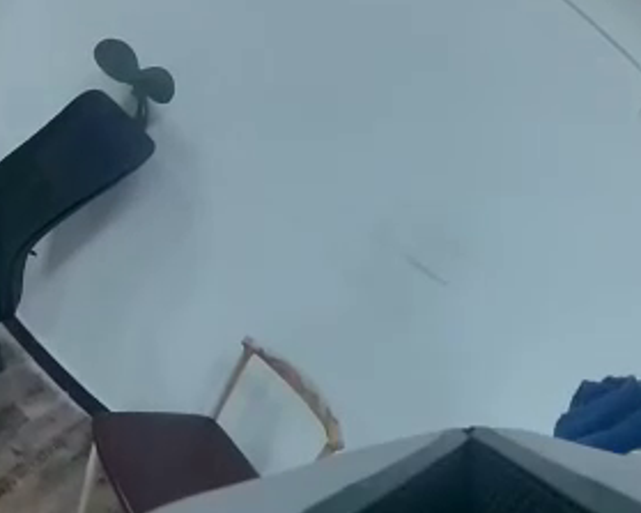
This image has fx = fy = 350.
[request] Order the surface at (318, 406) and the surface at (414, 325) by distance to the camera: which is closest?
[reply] The surface at (318, 406) is closer to the camera.
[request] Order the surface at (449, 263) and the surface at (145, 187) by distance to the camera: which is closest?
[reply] The surface at (449, 263) is closer to the camera.
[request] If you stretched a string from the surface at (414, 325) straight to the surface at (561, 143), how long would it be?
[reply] Approximately 74.3 cm.
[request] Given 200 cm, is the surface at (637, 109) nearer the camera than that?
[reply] Yes.
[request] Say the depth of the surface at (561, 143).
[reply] It's roughly 87.0 cm from the lens.
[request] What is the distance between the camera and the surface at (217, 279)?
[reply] Estimated at 109.4 cm.
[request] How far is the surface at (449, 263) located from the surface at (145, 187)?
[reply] It's about 97.0 cm.
